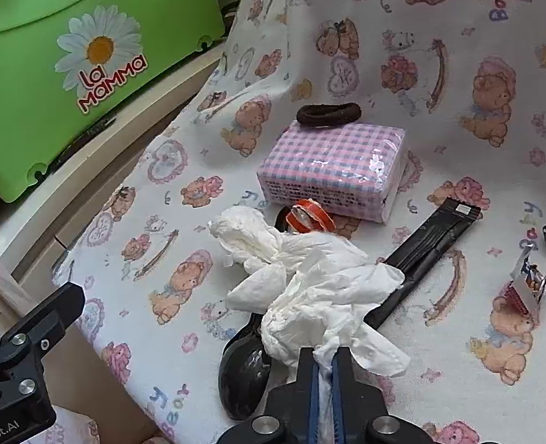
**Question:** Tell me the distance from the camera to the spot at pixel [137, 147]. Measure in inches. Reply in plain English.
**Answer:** I'd estimate 15.0in.

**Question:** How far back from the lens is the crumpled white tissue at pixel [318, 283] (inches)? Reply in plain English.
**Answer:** Close to 5.0in.

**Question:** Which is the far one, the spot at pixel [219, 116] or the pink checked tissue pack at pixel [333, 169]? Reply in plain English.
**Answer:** The spot at pixel [219, 116] is deeper.

